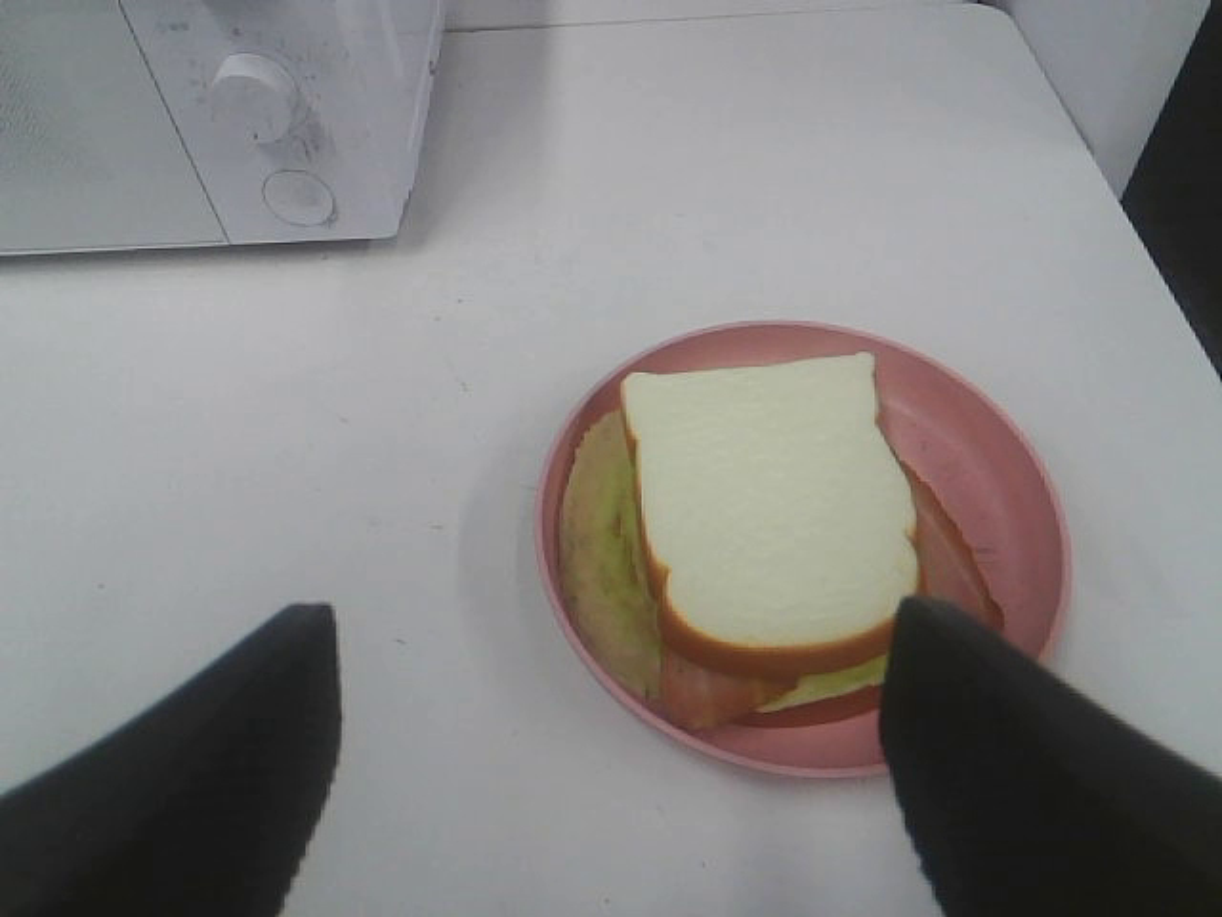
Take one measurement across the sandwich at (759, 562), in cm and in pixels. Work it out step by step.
Actual size: about 15.1 cm
Edges: (664, 374), (837, 717)
Size in the image = sqrt((837 - 664)^2 + (717 - 374)^2) = 384 px
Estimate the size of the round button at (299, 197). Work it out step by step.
Actual size: about 3.5 cm
Edges: (264, 197), (333, 197)
Size in the image = 333 - 264 = 69 px
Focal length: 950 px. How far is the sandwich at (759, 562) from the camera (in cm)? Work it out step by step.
Depth = focal length * actual size / size in the image = 950 * 15.1 / 384 = 37.4 cm
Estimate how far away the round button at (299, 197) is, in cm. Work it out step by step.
Depth = focal length * actual size / size in the image = 950 * 3.5 / 69 = 48.2 cm
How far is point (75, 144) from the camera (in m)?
0.472
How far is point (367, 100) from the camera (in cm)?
46.3
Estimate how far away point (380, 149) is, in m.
0.483
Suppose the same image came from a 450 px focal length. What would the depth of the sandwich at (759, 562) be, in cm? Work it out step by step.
Depth = focal length * actual size / size in the image = 450 * 15.1 / 384 = 17.7 cm
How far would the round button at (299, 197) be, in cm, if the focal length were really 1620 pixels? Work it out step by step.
Depth = focal length * actual size / size in the image = 1620 * 3.5 / 69 = 82.2 cm
